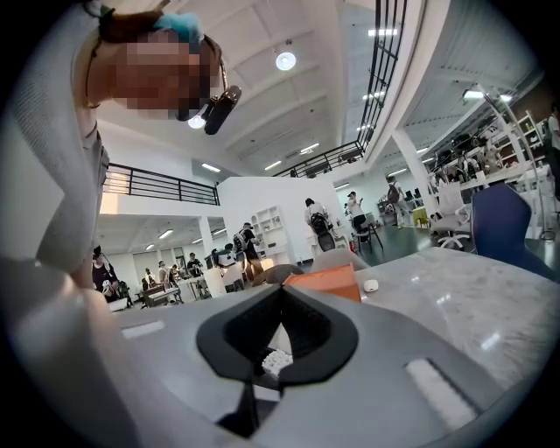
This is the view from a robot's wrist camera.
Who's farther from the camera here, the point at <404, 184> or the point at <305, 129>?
point at <305, 129>
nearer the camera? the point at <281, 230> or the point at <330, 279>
point at <330, 279>
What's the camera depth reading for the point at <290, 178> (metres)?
3.72
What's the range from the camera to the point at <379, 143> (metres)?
2.86
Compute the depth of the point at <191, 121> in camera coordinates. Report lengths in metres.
2.94
